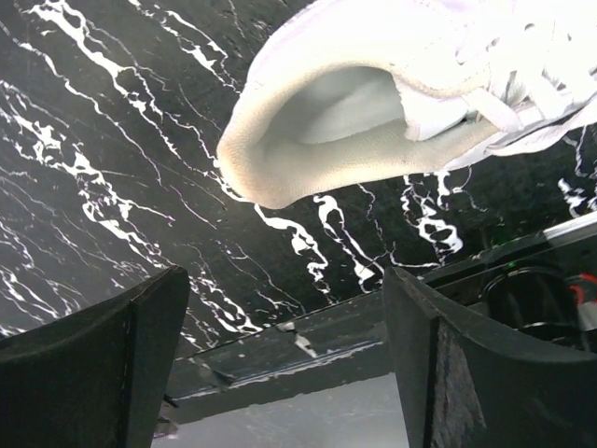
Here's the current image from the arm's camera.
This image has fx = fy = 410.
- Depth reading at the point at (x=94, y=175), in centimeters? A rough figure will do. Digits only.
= 35
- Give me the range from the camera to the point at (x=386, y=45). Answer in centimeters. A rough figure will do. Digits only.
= 15
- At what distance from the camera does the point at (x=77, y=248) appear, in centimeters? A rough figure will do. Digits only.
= 42
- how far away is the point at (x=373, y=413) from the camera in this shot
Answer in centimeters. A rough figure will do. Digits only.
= 51
